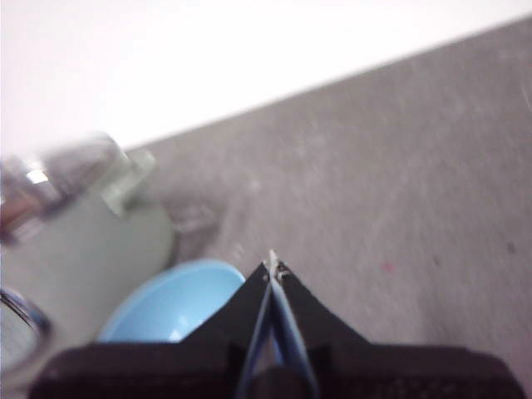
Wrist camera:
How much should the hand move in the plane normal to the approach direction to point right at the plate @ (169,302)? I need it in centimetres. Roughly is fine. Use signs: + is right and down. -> (-8, 12)
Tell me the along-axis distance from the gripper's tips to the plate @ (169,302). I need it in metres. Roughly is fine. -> 0.14
